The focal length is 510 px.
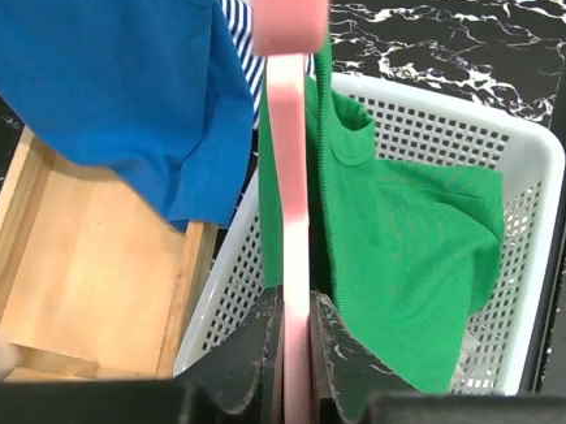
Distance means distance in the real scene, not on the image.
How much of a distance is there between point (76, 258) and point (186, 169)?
0.164 metres

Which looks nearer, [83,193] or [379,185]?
[379,185]

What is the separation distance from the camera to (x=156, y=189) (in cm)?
56.7

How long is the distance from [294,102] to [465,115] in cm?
42.8

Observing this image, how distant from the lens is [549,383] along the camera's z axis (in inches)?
18.40

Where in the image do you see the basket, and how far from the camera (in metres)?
[541, 181], 0.451 metres

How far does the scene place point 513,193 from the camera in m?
0.497

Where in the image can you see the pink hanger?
[296,181]

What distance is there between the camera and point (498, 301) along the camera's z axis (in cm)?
44.1

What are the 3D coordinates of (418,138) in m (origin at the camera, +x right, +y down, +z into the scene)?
(0.141, -0.076, 0.525)

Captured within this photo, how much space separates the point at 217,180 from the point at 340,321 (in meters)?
0.433

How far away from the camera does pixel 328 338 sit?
10.1 cm

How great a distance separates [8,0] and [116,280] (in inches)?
11.22

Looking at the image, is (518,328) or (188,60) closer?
(518,328)

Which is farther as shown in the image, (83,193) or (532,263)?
(83,193)

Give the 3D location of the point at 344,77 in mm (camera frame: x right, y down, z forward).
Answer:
(61, -134, 511)

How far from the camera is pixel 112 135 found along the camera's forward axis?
1.835 feet

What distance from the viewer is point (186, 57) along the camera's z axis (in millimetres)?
435

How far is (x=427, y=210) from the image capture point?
45.6 centimetres
